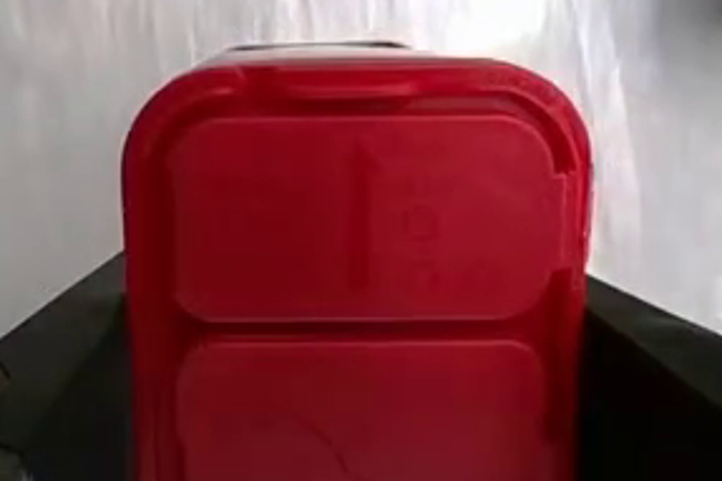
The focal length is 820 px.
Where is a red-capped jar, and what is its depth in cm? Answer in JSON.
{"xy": [358, 328], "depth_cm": 8.0}
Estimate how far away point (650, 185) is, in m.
0.28
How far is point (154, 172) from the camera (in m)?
0.08
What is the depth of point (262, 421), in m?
0.08
